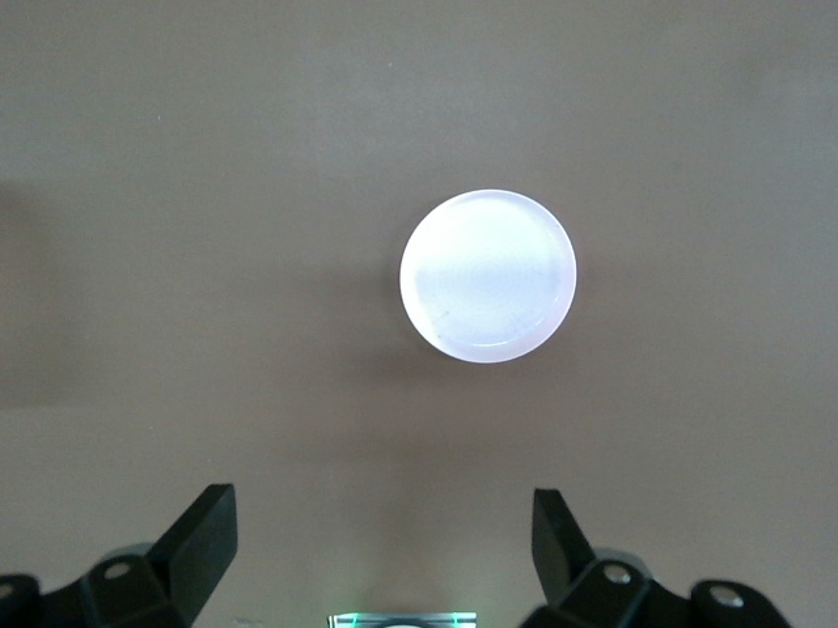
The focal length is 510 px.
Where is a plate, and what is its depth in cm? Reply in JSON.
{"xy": [487, 278], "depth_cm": 54.3}
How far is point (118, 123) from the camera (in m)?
0.52
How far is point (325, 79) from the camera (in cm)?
50.2
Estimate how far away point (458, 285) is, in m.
0.55
